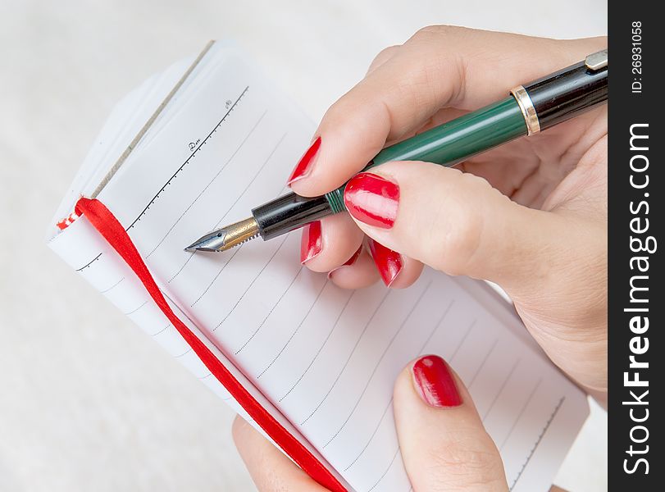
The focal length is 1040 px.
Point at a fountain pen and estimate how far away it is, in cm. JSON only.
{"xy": [438, 148], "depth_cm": 25.5}
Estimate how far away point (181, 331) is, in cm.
24.2
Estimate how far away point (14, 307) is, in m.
0.348
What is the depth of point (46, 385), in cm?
34.1
